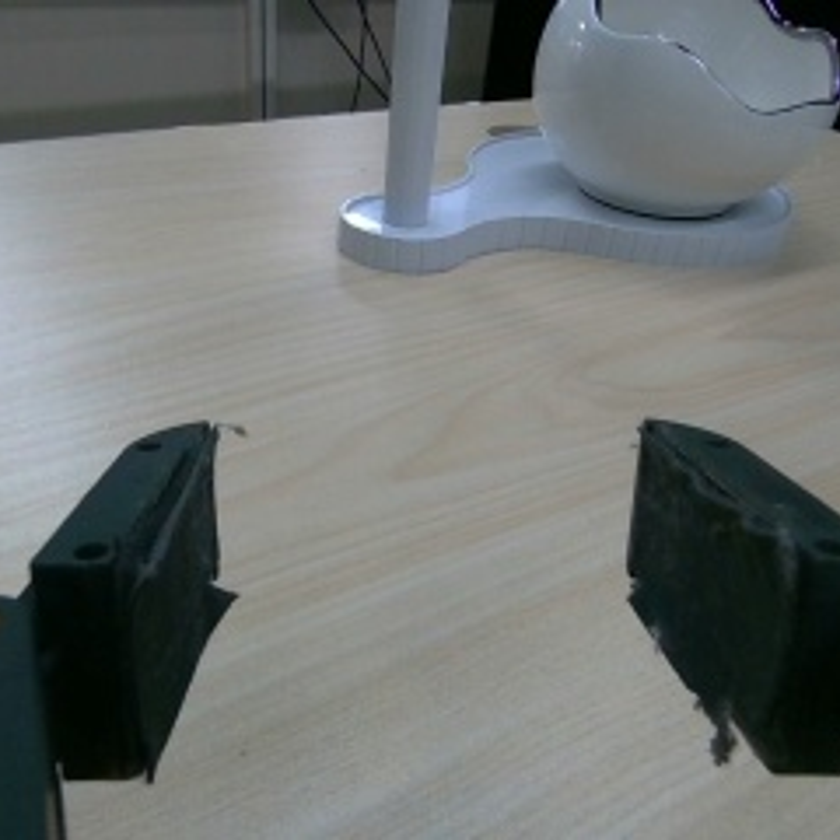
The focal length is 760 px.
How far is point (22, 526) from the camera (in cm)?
18.7
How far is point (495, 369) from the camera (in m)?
0.264
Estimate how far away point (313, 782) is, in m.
0.140
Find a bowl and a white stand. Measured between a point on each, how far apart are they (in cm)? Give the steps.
Bowl: pixel (684, 85), depth ≈ 30.0 cm
White stand: pixel (411, 232), depth ≈ 32.2 cm
Difference in the image plane ≈ 12.0 cm
Depth difference = 32.2 - 30.0 = 2.2 cm
Distance = √(difference in the image plane² + depth difference²) = √(12.0² + 2.2²) = 12.2 cm
